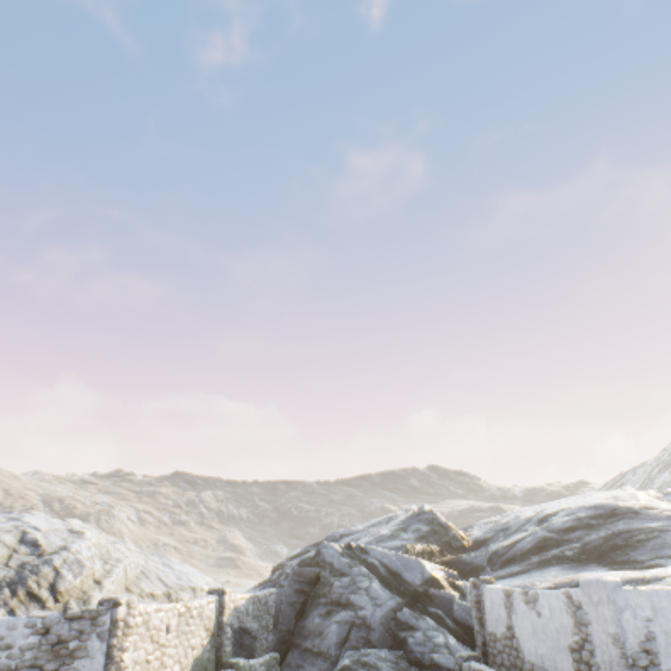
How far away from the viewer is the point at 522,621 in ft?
50.7

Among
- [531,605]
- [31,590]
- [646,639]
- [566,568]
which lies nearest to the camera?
[646,639]

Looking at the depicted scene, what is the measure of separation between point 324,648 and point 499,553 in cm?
1156

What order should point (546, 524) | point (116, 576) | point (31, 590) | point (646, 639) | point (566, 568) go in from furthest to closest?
point (546, 524), point (566, 568), point (116, 576), point (31, 590), point (646, 639)

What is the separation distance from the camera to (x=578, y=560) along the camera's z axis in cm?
2533

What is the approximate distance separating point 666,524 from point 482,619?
551 inches

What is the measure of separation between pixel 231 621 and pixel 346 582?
4.35m

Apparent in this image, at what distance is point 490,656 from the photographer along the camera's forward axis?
55.9 ft

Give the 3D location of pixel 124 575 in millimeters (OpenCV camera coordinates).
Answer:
(-8985, 10295, 23773)

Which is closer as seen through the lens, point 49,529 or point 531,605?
point 531,605

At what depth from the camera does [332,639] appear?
63.0ft

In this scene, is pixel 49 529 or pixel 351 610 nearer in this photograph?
pixel 351 610

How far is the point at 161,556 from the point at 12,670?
1855cm

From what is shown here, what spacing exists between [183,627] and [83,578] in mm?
6495

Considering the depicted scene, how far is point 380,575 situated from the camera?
2149cm

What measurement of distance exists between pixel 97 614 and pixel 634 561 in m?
21.8

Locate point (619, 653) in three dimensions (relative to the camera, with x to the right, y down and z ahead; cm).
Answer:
(617, 693, 1207)

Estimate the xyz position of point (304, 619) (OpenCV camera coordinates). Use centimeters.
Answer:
(-119, 1093, 2136)

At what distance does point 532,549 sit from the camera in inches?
1037

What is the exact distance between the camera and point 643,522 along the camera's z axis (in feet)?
86.9

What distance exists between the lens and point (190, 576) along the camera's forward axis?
27.6 meters

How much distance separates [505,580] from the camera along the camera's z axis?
80.9 ft
